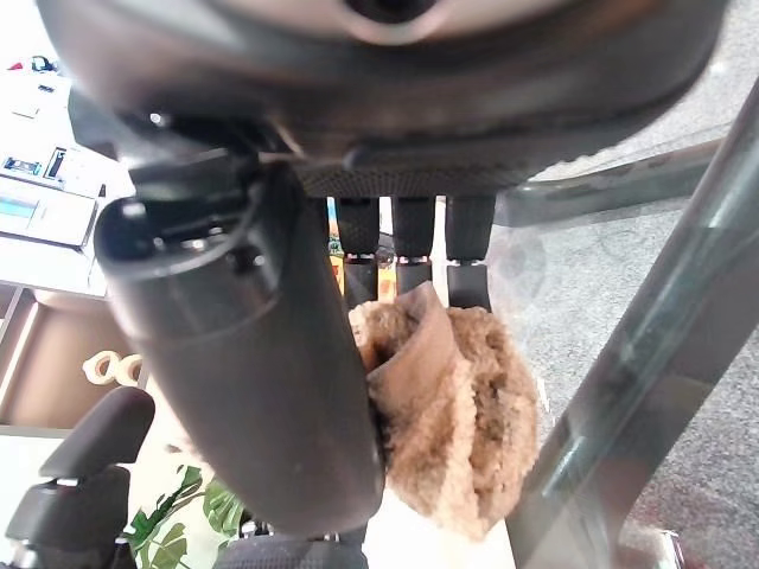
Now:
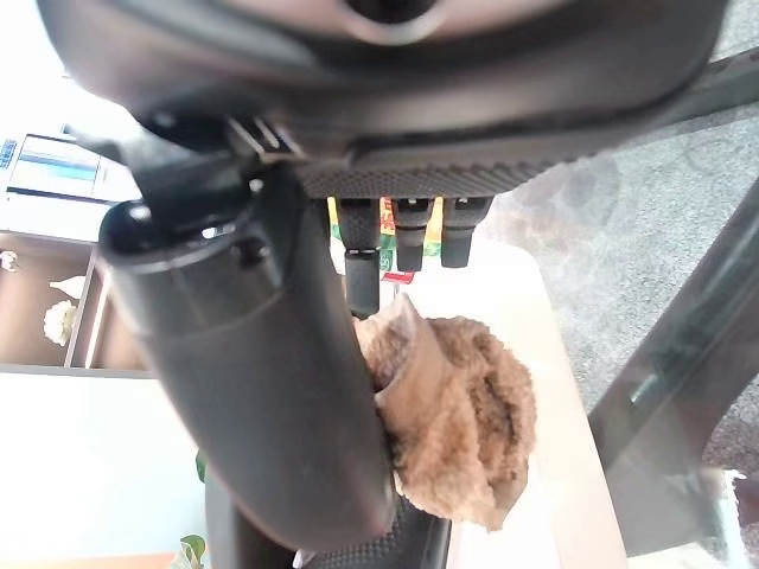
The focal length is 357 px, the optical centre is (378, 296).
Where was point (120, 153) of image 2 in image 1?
on the gripper
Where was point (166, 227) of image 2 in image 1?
on the gripper
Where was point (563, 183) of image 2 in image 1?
[499, 256]
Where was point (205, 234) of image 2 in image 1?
moved
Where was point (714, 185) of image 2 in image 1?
[625, 270]
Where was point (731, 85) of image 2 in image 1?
[634, 185]
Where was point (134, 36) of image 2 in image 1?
on the gripper
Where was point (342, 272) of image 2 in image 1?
hidden
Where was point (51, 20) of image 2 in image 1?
on the gripper
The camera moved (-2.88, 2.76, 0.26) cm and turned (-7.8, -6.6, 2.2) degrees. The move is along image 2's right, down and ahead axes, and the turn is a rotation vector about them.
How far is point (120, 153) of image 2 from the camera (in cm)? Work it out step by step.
In image 1: it moves with the camera, so can't triangulate
Depth ≈ 5.0 cm
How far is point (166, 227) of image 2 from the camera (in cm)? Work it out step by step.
In image 1: it moves with the camera, so can't triangulate
Depth ≈ 5.6 cm
